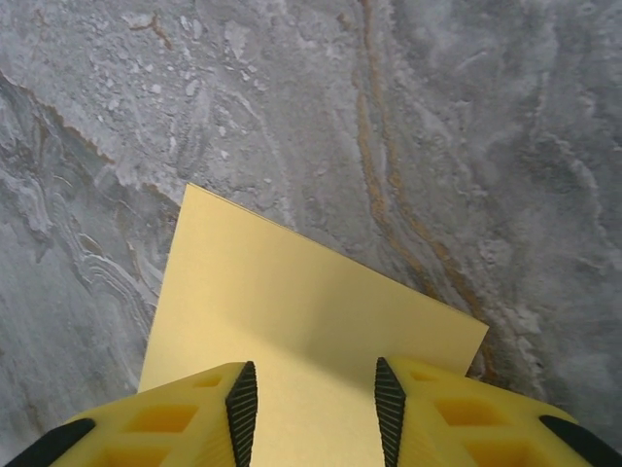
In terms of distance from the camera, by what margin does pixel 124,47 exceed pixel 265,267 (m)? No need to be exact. 0.02 meters
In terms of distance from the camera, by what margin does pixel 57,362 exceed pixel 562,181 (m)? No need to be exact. 0.10 meters
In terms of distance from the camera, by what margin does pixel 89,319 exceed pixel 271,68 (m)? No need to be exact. 0.05 meters
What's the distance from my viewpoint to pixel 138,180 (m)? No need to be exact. 0.13 meters
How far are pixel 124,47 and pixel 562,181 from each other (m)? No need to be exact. 0.14 meters
